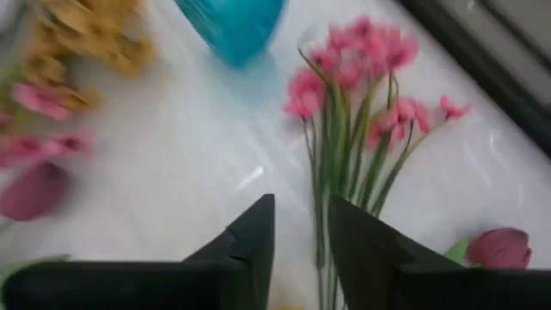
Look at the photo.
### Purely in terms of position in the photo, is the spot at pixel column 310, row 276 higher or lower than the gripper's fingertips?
lower

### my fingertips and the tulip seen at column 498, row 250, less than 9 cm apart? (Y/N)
N

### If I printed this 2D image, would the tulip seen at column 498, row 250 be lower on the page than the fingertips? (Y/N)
Y

